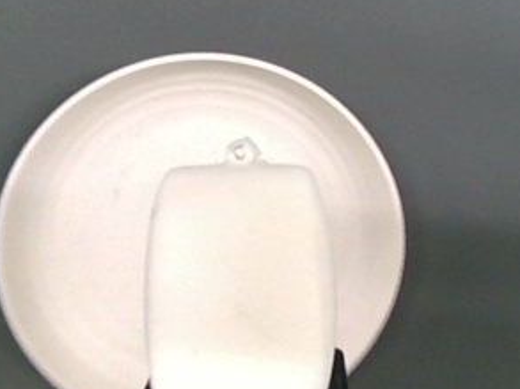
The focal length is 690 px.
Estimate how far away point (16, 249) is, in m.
0.325
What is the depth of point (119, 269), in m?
0.353
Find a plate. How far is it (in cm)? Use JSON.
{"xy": [71, 256], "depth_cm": 34.2}
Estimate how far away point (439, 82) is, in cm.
35.9
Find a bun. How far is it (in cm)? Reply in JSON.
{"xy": [238, 320], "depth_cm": 12.7}
